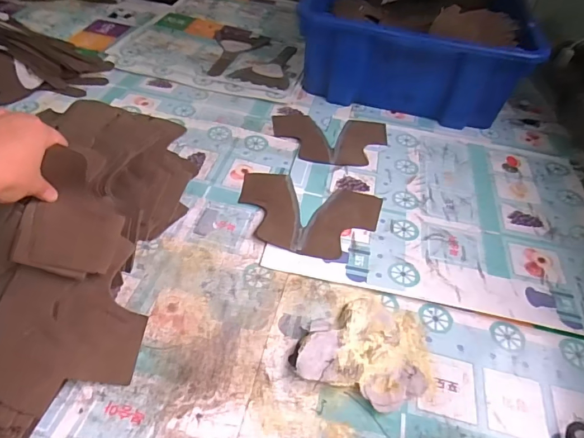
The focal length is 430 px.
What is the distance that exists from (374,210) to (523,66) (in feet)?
1.275

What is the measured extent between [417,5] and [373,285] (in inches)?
34.07

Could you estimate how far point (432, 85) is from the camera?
78.9 centimetres

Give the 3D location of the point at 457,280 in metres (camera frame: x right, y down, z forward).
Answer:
(0.206, 0.077, 0.540)

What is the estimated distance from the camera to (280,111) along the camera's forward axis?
798mm

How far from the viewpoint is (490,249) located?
0.585m

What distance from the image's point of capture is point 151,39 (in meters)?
0.930

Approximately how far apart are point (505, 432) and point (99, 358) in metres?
0.392

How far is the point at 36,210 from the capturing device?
0.427 m

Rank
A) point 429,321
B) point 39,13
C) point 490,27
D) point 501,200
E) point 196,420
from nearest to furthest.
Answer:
point 196,420 < point 429,321 < point 501,200 < point 490,27 < point 39,13

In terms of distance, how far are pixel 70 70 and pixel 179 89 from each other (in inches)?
7.88

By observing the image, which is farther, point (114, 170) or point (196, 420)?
point (114, 170)

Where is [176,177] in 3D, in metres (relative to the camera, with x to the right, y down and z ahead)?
(-0.137, -0.049, 0.515)

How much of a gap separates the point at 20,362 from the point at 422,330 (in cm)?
40.1

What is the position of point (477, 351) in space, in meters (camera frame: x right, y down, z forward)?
(0.204, 0.146, 0.478)

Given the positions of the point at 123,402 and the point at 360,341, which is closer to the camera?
the point at 123,402

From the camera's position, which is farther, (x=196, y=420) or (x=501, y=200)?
(x=501, y=200)

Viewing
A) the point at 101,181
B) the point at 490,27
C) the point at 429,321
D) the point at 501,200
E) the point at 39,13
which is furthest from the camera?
the point at 39,13

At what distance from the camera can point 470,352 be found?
478mm

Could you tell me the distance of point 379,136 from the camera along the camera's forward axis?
76.2 centimetres

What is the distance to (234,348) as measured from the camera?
1.486ft

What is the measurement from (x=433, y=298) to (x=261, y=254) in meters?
0.215

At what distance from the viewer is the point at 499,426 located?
0.425 m
